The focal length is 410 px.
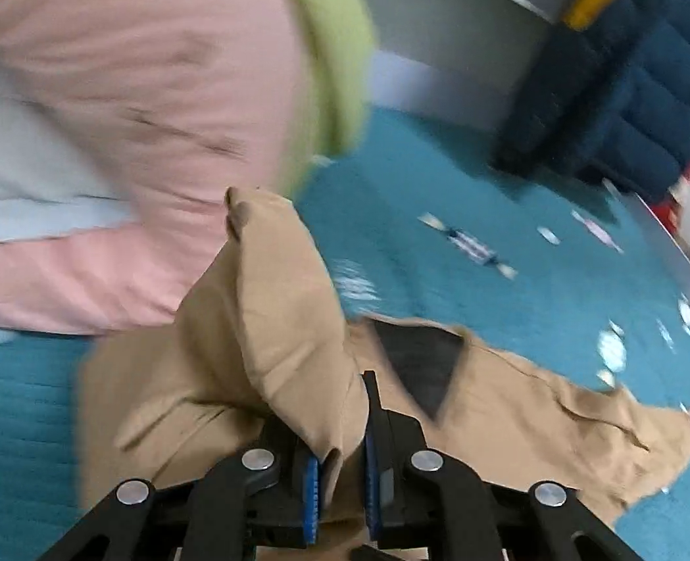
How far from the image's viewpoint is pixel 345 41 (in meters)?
0.385

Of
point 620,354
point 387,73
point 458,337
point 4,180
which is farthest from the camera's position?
point 387,73

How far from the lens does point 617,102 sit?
0.619m

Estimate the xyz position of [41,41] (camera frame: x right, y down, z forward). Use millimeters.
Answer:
(-211, -168, 192)

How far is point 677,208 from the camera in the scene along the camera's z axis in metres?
1.284

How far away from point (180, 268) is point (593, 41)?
747 millimetres

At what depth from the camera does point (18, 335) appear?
12.50 inches

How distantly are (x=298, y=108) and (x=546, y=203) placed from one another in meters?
0.790

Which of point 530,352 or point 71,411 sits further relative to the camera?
point 530,352

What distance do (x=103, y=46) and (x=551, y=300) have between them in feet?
2.357

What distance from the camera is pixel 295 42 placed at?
0.995ft

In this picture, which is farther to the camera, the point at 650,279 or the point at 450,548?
the point at 650,279

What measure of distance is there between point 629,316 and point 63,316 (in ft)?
3.169

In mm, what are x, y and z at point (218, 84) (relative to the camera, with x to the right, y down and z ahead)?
(-90, -139, 259)

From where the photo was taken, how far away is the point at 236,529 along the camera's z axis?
0.178 ft

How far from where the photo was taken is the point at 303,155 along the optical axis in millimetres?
396

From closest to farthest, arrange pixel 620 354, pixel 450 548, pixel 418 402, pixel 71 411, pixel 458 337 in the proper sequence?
pixel 450 548 → pixel 71 411 → pixel 418 402 → pixel 458 337 → pixel 620 354

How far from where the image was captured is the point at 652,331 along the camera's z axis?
2.406ft

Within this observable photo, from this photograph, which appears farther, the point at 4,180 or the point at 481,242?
the point at 481,242

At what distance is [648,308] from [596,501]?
0.630 m

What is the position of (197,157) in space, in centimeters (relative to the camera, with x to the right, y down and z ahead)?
(-10.9, -9.1, 28.2)

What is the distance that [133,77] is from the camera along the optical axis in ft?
0.756

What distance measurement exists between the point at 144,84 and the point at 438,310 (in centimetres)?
44.9
